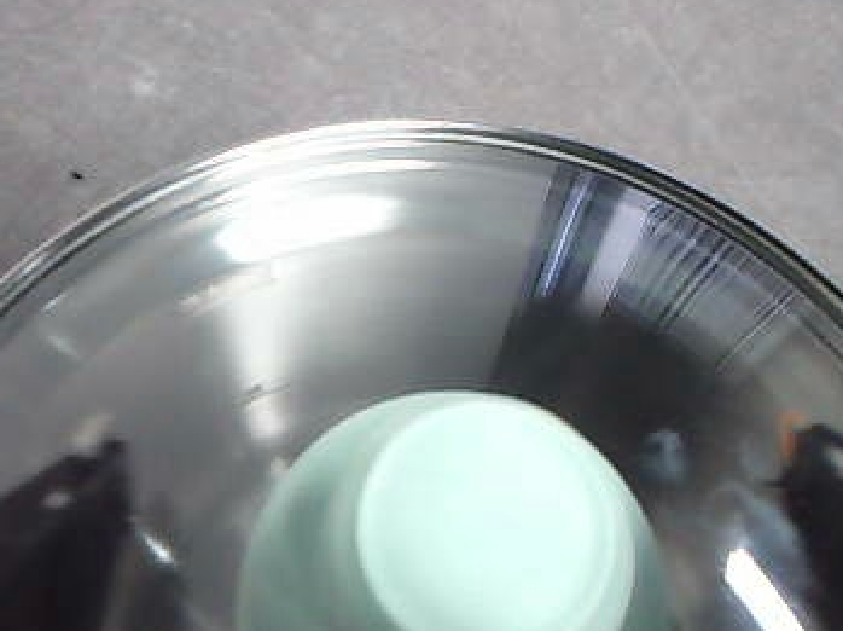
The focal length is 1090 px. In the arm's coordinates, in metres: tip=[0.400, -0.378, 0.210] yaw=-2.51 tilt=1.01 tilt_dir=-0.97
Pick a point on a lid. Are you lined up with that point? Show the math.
Lid: at (291, 284)
Where the gripper would land if it went straight down: (471, 465)
Offset right in the image: about -0.025 m
Offset up in the image: about 0.038 m
Image right, in the arm's axes = (cos(yaw), sin(yaw)) = (cos(-2.51), sin(-2.51)) = (-0.807, -0.590)
Image up, in the arm's axes = (-sin(yaw), cos(yaw)) = (0.590, -0.807)
Move = offset right * image right + offset up * image up = -0.025 * (-0.807, -0.590) + 0.038 * (0.590, -0.807) = (0.043, -0.016) m
Target = tip + move = (0.400, -0.378) + (0.043, -0.016) = (0.443, -0.394) m
Length of the move = sqrt(0.043^2 + (-0.016)^2) = 0.046 m
Lined up (within 0.02 m)? 0.046 >= 0.02, so no
